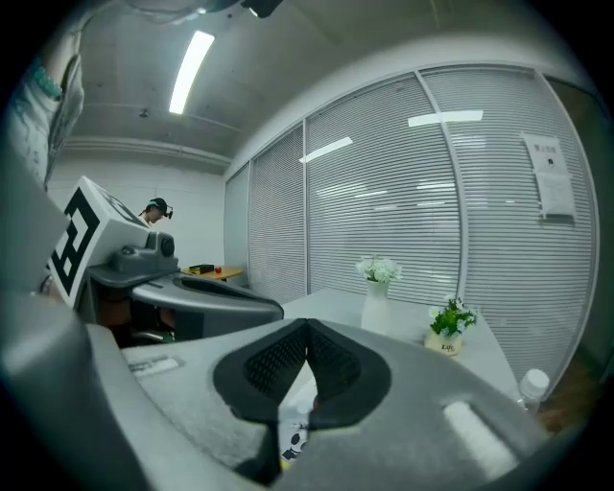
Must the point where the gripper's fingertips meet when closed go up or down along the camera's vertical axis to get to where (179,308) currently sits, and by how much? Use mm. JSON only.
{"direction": "up", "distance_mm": 20}

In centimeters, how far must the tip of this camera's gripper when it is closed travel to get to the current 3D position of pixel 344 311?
70.7

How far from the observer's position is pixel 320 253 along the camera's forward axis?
119.2 centimetres

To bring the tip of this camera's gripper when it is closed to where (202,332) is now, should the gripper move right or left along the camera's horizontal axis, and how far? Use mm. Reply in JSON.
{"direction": "left", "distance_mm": 53}

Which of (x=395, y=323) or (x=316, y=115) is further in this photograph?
(x=316, y=115)

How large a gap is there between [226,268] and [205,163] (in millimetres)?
2542

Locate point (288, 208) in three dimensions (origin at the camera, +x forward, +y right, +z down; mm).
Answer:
(1442, -204, -379)

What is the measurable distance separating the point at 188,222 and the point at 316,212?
2.71 metres

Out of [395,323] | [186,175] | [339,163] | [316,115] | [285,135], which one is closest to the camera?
[395,323]

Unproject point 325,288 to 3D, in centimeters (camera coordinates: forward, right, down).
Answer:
(113.8, 14.0, 34.3)

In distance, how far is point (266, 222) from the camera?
1705 mm

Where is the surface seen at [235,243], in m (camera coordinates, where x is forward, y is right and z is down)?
(2.352, -1.258, -0.046)

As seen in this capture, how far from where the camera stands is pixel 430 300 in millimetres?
671

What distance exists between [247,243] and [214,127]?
2693 millimetres

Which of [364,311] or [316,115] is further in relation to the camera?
[316,115]

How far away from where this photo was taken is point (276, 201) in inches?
61.85

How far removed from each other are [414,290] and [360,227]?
1.751 feet

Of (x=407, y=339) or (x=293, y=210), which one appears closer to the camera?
(x=407, y=339)

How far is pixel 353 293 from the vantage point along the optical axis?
97.7 cm

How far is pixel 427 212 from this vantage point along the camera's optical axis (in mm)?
687

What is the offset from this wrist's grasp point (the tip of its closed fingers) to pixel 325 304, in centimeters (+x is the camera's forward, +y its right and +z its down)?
(70.9, 10.9, 29.3)

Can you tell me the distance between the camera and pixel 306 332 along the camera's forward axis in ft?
0.32

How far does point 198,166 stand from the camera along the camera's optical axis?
247.9cm

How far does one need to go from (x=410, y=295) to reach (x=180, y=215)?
3591mm

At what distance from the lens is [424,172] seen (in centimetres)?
67.4

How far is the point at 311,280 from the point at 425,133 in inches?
55.06

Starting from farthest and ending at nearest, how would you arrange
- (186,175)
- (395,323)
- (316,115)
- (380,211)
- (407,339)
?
(186,175), (316,115), (380,211), (395,323), (407,339)
